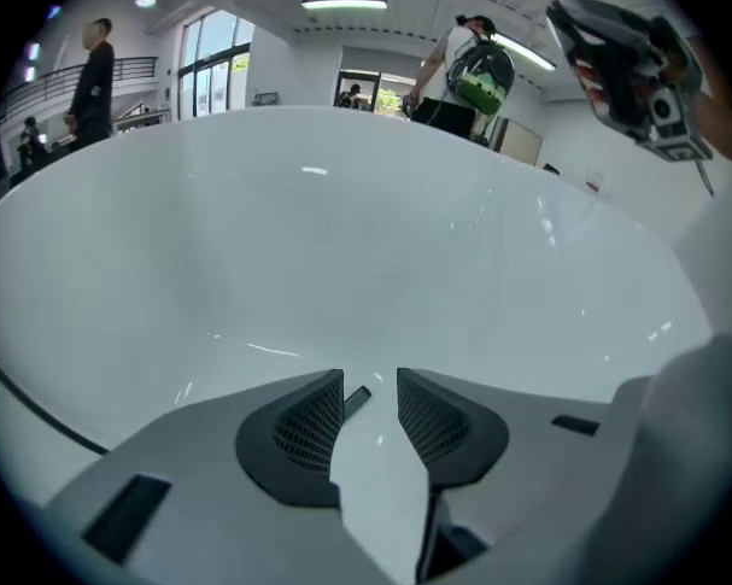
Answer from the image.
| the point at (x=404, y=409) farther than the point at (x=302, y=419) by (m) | 0.029 |
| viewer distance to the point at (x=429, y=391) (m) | 0.070 |
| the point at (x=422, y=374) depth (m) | 0.087 |
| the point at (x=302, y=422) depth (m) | 0.065 |
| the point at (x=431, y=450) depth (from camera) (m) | 0.071 |
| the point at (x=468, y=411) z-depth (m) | 0.052 |
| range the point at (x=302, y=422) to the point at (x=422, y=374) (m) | 0.060 |
